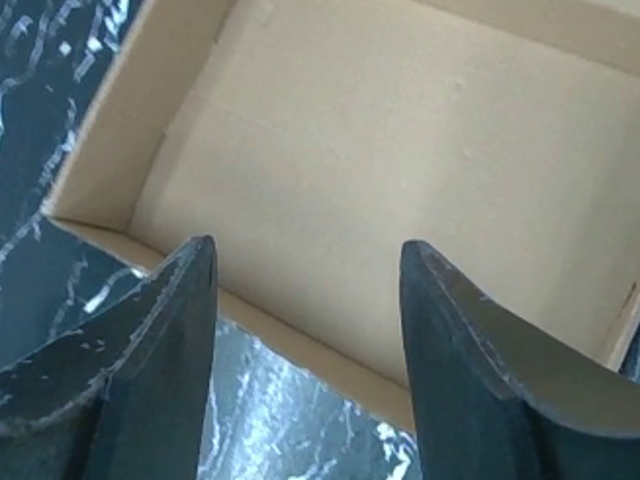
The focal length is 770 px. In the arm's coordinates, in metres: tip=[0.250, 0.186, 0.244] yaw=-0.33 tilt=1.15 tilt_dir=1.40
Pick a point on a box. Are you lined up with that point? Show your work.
Box: at (410, 30)
Spot straight below the gripper: (483, 312)
Gap right in the image ≈ -0.026 m
Gap up in the image ≈ 0.142 m
Image right, in the arm's axes = (cos(yaw), sin(yaw)) = (cos(-0.33), sin(-0.33)) = (0.946, -0.324)
Image up, in the arm's axes = (-sin(yaw), cos(yaw)) = (0.324, 0.946)
Move = gap right * image right + gap up * image up = -0.026 * (0.946, -0.324) + 0.142 * (0.324, 0.946) = (0.021, 0.143) m
Target = tip + move = (0.250, 0.186) + (0.021, 0.143) = (0.271, 0.329) m
Distance to move = sqrt(0.021^2 + 0.143^2) = 0.145 m
Lined up (within 0.02 m)? 0.145 >= 0.02, so no
